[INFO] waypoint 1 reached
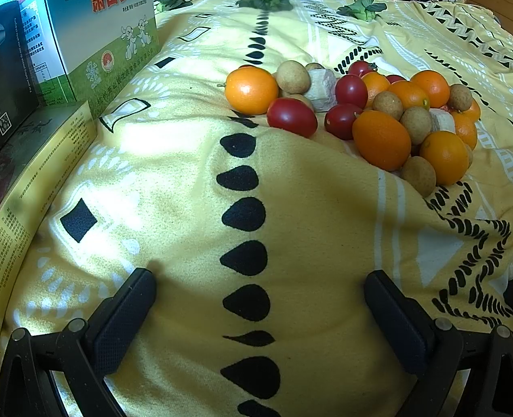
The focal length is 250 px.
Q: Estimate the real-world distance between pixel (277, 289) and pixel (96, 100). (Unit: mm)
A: 194
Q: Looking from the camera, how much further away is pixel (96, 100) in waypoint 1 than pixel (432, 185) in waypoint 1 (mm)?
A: 42
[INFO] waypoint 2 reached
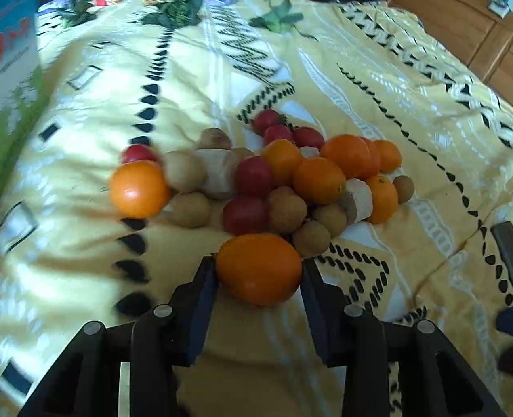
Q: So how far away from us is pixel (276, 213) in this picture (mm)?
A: 147
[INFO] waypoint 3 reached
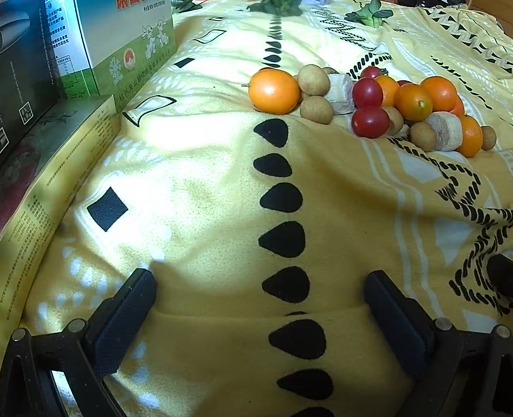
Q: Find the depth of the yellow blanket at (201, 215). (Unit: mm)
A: 106
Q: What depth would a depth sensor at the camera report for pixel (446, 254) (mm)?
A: 93
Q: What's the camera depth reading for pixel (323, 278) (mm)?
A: 88
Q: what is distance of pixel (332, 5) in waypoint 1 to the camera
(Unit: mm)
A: 523
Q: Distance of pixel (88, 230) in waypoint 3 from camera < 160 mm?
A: yes
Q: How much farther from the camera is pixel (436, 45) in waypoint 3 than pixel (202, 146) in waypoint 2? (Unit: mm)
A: 221
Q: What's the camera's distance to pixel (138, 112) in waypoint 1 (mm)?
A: 141
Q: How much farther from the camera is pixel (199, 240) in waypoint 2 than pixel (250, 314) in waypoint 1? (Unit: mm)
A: 64
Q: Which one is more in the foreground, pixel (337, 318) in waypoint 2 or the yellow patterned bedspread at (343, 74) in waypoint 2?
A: pixel (337, 318) in waypoint 2
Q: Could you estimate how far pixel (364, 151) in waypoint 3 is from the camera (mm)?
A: 139
